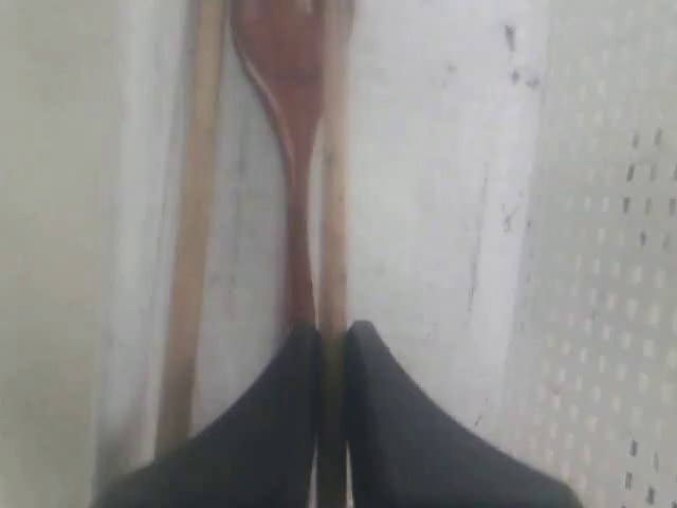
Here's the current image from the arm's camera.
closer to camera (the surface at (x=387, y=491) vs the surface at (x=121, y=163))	the surface at (x=387, y=491)
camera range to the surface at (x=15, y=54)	161 mm
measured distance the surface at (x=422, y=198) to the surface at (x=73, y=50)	130 mm
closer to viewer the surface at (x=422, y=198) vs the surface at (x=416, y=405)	the surface at (x=416, y=405)
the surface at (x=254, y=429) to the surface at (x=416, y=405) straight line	25 mm
